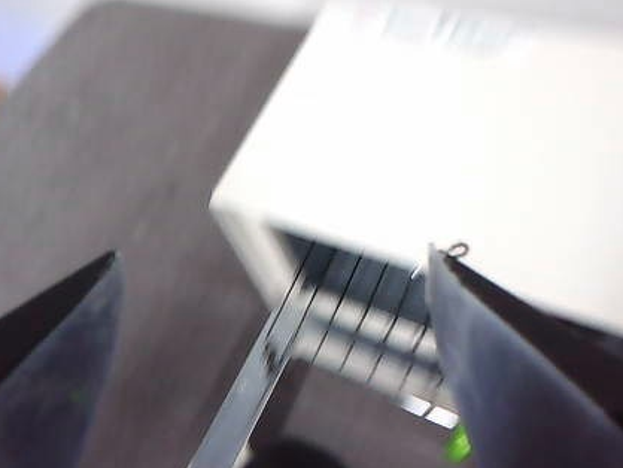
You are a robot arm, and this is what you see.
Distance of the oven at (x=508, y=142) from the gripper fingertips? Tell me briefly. 345 mm.
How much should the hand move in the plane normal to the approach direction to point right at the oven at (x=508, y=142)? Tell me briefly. Go 151 mm right and 91 mm down.
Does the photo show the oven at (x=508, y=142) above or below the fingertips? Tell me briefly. The oven at (x=508, y=142) appears above the fingertips in the photo.
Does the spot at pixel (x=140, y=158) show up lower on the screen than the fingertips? No.
